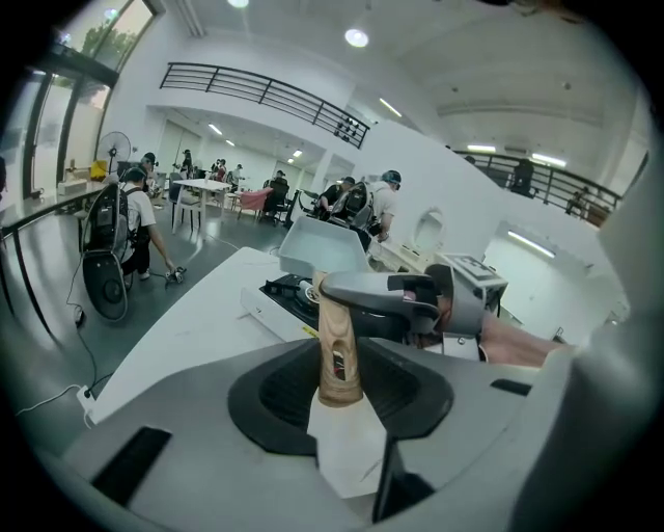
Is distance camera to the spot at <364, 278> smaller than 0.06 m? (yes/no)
no
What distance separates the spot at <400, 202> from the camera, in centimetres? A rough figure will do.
248
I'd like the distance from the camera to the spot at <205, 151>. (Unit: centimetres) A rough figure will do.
340
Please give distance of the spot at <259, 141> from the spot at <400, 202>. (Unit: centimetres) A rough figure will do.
434
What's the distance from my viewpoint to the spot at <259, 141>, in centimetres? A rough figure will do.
365
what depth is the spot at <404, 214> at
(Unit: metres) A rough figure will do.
2.41
